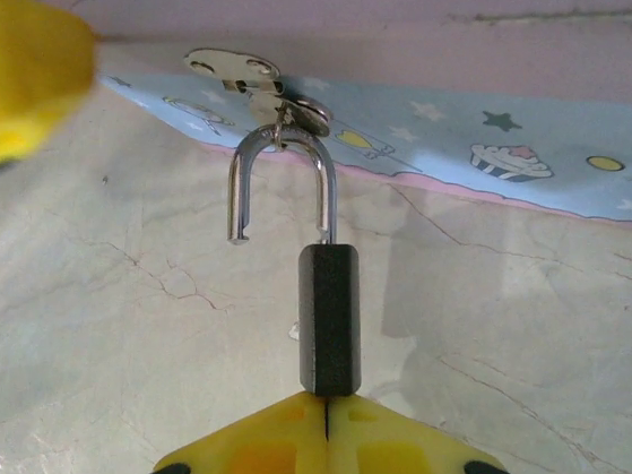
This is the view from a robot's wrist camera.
**Of the two, point 210,98 and point 199,45, which is closest to the camera?**
point 199,45

**From where the camera stands, is point 389,256 or point 356,79 closer?**
point 356,79

**Between point 46,338 and point 234,171, which is further from where the shot was taken?**
point 46,338

**If I'm looking through this camera, how far away is point 492,313, in centimeters? Digits only.**
11.2

**Could you work out the distance between point 199,45 and point 210,98, in centimeters? Digits only.**
2.7

**Estimate the distance that separates point 46,338 and point 234,171. I need it in centimeters. Digits only.**
16.3

**how far apart point 492,313 and point 389,256
I need it in centimeters. Digits only.**
3.3

